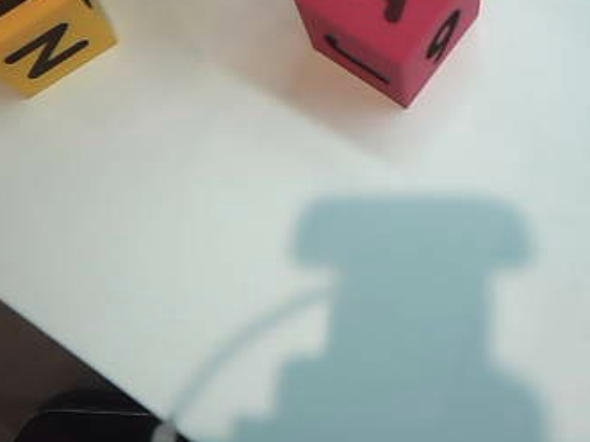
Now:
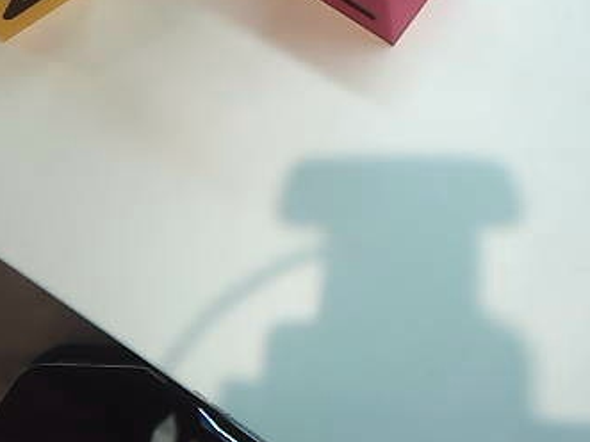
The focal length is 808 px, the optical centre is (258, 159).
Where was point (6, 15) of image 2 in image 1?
[30, 74]
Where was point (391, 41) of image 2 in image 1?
[404, 104]
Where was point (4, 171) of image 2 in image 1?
[25, 225]
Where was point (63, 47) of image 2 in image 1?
[85, 104]
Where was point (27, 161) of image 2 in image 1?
[48, 215]
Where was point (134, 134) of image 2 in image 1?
[153, 190]
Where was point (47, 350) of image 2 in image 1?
[55, 395]
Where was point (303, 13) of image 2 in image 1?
[319, 75]
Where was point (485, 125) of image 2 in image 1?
[497, 187]
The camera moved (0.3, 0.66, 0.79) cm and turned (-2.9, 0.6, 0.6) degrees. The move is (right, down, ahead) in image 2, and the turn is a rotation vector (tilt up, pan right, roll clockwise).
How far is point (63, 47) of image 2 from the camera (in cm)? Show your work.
In image 1: (85, 104)
Lens distortion: small
Without the rotation = (85, 104) rotated by (2.9, -0.6, -0.6) degrees = (75, 64)
Parallax in y = 64 - 47 = 17 px
Pixels from centre = 64 - 159 = -95 px
Depth = (focal length * move down - pixels from centre * move ahead) / parallax = (808 * 0.66 - (-95) * 0.79) / 17 = (533.28 - (-75.05)) / 17 = 608.33 / 17 = 35.8 cm
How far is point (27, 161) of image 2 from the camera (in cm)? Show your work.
In image 1: (48, 215)
Lens distortion: small
Without the rotation = (48, 215) rotated by (2.9, -0.6, -0.6) degrees = (40, 176)
Parallax in y = 176 - 161 = 15 px
Pixels from centre = 176 - 159 = 17 px
Depth = (focal length * move down - pixels from centre * move ahead) / parallax = (808 * 0.66 - 17 * 0.79) / 15 = (533.28 - 13.43) / 15 = 519.85 / 15 = 34.7 cm
